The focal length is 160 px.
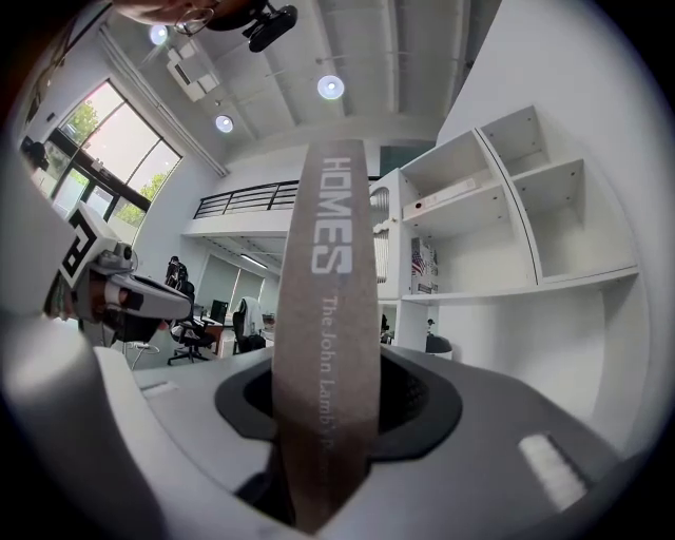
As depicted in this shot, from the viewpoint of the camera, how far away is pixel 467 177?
1.970 ft

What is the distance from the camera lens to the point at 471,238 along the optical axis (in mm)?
565

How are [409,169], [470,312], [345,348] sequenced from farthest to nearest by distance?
1. [470,312]
2. [409,169]
3. [345,348]

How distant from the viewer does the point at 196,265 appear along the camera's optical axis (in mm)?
3982

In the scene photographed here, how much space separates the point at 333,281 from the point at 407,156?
3955 millimetres

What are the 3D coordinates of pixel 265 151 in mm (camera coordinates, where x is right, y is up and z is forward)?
(-2032, 3206, 3581)

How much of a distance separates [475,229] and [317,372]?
30.67 inches

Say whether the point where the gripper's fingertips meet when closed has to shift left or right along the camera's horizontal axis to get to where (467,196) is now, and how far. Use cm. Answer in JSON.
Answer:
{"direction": "right", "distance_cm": 42.1}

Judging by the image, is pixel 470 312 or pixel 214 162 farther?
pixel 214 162

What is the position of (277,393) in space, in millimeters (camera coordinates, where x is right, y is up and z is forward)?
(-27, -57, 58)

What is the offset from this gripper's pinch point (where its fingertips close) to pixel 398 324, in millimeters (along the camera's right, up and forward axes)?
(208, -140, 403)

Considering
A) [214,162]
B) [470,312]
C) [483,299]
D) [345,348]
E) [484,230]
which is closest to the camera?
[345,348]

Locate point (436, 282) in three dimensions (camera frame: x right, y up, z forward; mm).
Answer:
(430, -64, 643)

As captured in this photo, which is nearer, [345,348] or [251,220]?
[345,348]

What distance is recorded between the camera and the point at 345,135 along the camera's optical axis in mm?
3202

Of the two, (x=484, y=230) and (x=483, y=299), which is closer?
(x=483, y=299)

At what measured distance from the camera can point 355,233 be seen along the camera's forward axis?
0.281ft

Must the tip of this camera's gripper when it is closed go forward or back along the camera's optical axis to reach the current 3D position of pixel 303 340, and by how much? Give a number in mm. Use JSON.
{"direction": "back", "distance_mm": 39}

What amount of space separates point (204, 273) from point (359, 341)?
6115 mm

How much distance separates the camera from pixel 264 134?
3.669 metres

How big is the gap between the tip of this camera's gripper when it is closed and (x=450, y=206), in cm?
60.0

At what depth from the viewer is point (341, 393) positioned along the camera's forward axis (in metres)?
0.058

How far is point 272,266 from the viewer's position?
5.609 meters

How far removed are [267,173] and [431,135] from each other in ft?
13.133

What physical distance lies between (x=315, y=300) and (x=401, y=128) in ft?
15.341

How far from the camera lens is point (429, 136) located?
2712 mm

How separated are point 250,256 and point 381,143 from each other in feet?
15.753
